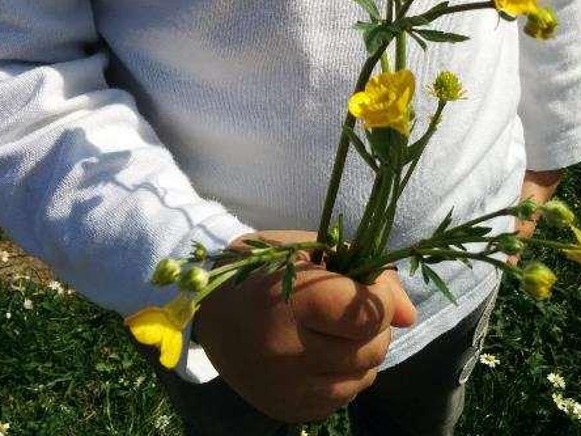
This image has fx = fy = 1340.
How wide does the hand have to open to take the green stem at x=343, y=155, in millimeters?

4

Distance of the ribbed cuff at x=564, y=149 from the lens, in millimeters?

829

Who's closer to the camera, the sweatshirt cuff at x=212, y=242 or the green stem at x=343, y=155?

green stem

